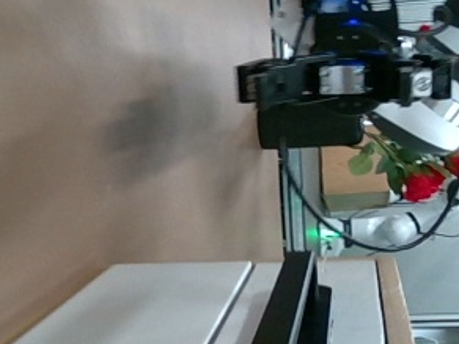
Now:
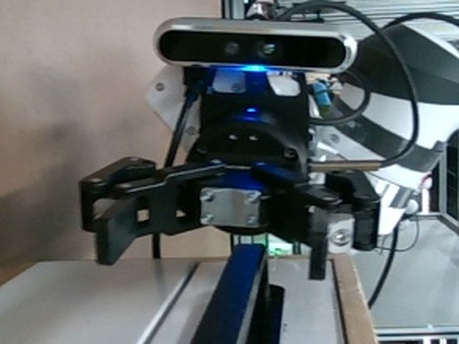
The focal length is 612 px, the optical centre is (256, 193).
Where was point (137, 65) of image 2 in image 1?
[192, 70]
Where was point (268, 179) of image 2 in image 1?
moved
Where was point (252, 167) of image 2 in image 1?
moved
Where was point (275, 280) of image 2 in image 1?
[324, 281]
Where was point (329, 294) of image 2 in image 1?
[373, 293]
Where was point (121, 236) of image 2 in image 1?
moved
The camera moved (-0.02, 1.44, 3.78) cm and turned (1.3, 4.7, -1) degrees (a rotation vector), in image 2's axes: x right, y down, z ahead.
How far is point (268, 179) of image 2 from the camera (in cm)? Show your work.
In image 1: it moved, so can't triangulate
Depth ≈ 34.8 cm
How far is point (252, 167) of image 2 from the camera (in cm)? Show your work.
In image 1: it moved, so can't triangulate
Depth ≈ 35.5 cm
